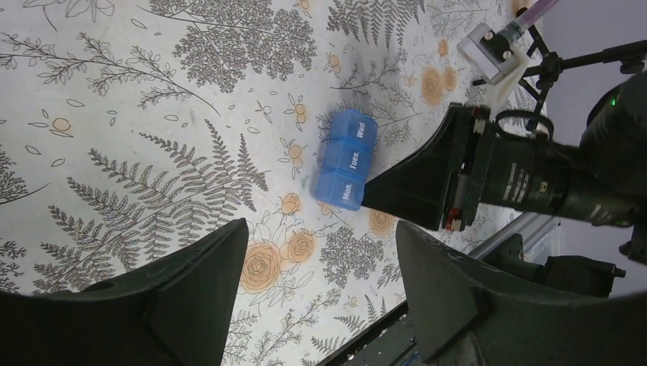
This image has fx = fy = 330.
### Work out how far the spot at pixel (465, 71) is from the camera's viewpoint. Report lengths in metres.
0.440 m.

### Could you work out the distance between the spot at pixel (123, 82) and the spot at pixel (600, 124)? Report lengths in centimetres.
29.1 cm.

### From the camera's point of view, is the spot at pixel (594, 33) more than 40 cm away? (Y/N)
Y.

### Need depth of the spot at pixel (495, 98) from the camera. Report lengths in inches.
9.4 in.

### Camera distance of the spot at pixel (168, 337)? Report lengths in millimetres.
75 mm.

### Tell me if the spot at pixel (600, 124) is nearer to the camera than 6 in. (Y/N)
N.

